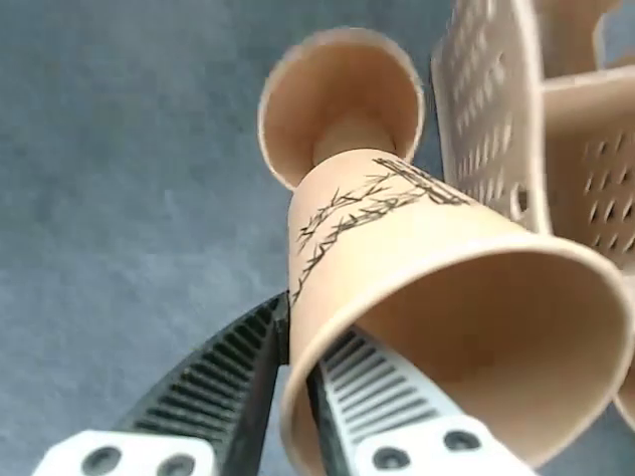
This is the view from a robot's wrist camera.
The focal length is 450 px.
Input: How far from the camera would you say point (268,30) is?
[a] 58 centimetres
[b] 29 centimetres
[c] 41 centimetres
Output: [b] 29 centimetres
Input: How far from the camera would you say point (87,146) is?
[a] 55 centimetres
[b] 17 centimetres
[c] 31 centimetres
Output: [c] 31 centimetres
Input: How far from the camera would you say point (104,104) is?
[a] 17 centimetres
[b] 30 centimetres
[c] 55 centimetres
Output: [b] 30 centimetres
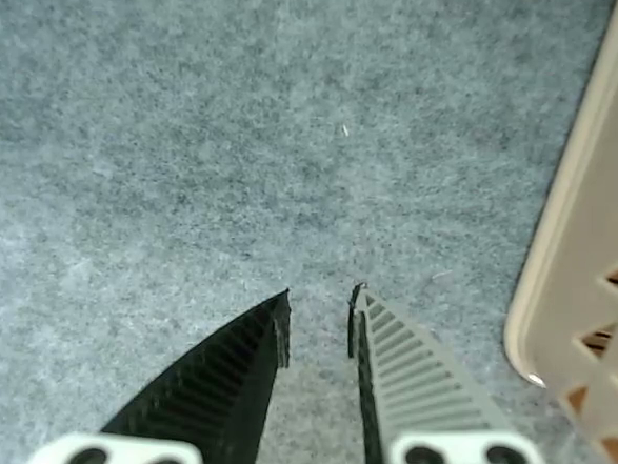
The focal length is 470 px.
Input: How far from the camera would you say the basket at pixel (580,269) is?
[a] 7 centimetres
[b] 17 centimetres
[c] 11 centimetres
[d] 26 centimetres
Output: [c] 11 centimetres
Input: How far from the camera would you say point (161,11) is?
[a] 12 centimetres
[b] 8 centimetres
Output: [a] 12 centimetres
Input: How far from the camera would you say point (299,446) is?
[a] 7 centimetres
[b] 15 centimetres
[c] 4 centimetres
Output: [b] 15 centimetres
